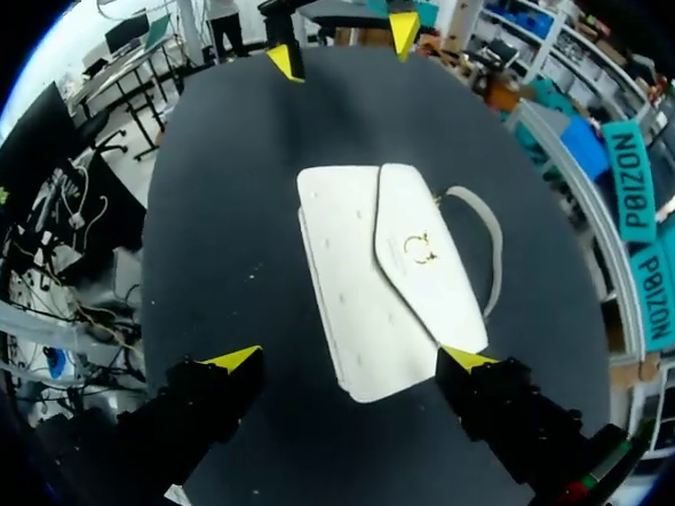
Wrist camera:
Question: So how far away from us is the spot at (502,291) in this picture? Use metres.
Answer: 0.241 m.

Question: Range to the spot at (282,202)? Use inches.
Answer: 10.7 in.

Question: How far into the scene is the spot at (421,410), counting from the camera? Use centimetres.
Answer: 18.8 cm.

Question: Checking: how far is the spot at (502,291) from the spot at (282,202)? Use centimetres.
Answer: 28.5 cm.

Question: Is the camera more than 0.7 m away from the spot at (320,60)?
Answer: No.

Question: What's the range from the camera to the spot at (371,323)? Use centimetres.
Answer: 16.8 cm.

